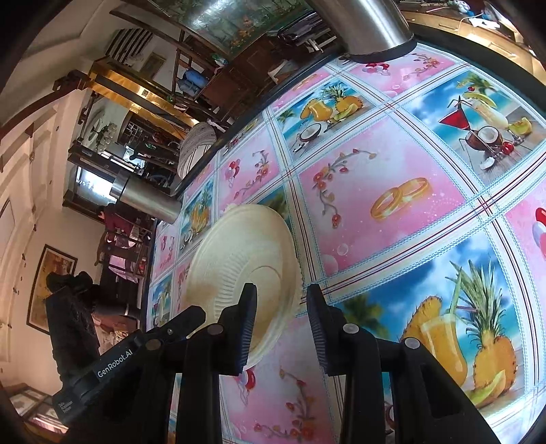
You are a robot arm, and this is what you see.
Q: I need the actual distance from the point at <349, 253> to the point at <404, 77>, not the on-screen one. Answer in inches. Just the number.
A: 9.1
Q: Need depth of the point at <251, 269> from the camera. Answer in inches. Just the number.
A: 8.4
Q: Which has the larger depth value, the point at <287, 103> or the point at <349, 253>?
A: point at <287, 103>
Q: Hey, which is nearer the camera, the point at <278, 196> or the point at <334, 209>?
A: point at <334, 209>
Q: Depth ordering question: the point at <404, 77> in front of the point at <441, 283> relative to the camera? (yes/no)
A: No.
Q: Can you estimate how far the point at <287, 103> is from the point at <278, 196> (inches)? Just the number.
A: 7.7
